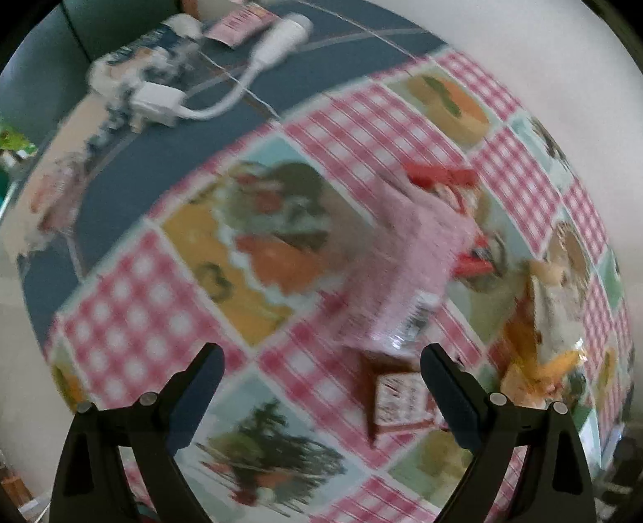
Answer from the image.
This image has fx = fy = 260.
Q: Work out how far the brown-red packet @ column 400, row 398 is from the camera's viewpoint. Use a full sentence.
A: The camera is separated from the brown-red packet @ column 400, row 398 by 13 cm.
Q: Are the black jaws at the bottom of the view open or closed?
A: Open
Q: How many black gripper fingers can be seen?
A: Two fingers
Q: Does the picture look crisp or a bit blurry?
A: A bit blurry
